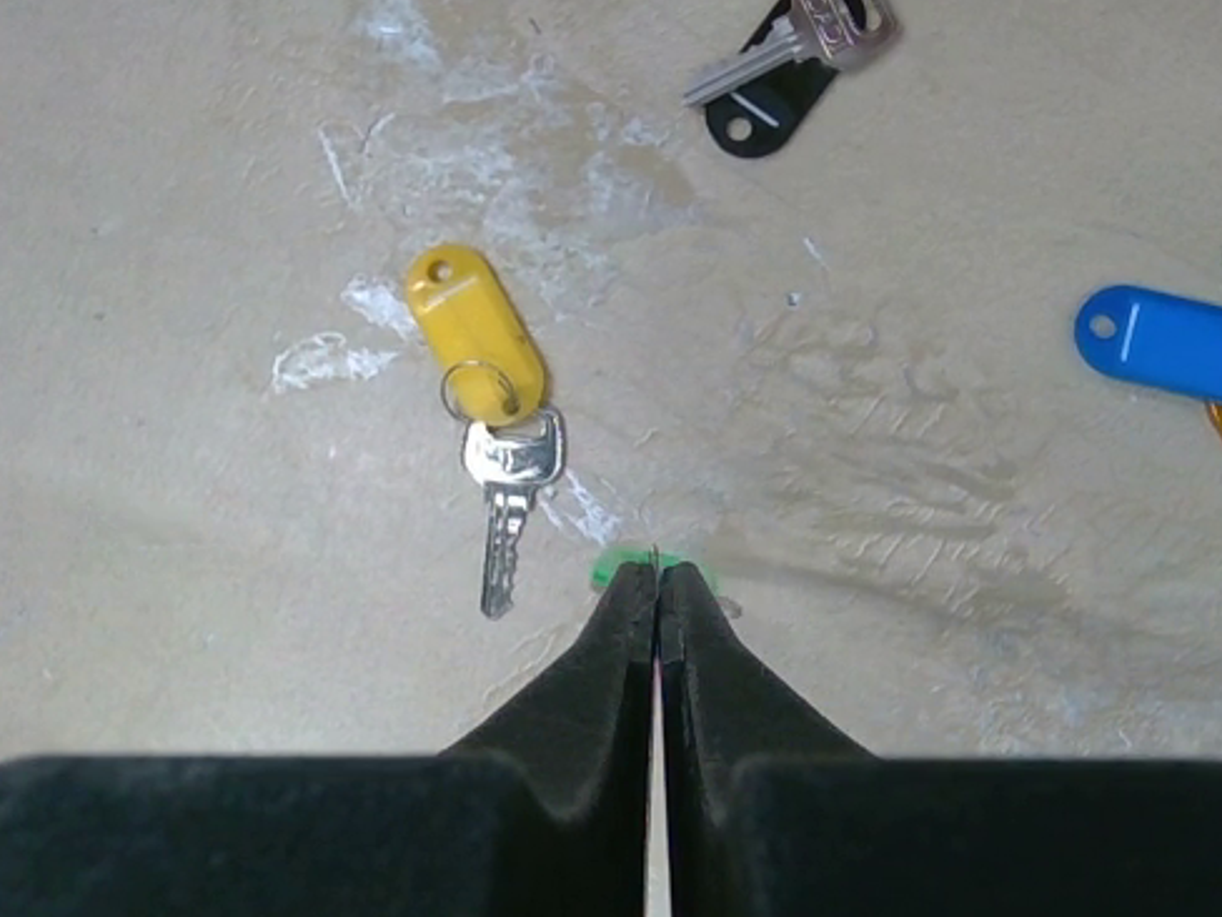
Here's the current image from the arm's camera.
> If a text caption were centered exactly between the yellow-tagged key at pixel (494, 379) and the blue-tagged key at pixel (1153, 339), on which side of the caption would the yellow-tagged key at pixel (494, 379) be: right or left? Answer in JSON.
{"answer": "left"}
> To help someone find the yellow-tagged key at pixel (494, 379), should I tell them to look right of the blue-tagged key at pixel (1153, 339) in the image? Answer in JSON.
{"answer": "no"}
